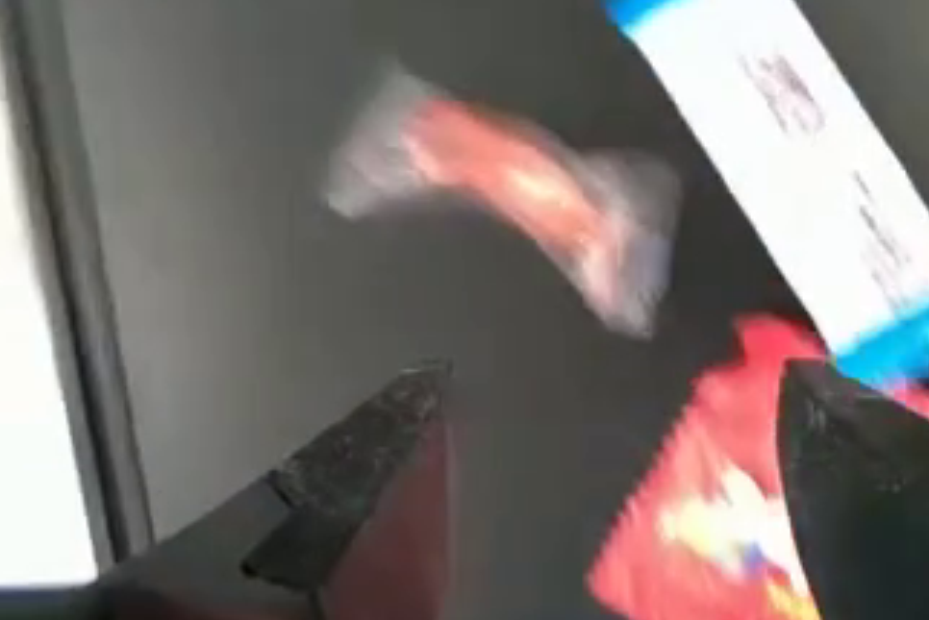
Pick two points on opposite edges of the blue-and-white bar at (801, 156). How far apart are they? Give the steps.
Actual size ≈ 2.8 cm
Edges: (736, 197), (866, 116)
Size in pixels = √((866 − 736)² + (197 − 116)²) = 153 px
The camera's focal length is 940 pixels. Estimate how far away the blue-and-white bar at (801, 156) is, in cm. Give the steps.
Depth = focal length × actual size / size in pixels = 940 × 2.8 / 153 = 17.2 cm
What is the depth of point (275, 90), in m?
0.222
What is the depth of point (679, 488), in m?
0.191
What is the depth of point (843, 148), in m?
0.175
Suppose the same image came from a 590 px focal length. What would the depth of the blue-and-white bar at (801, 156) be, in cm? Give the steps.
Depth = focal length × actual size / size in pixels = 590 × 2.8 / 153 = 10.8 cm
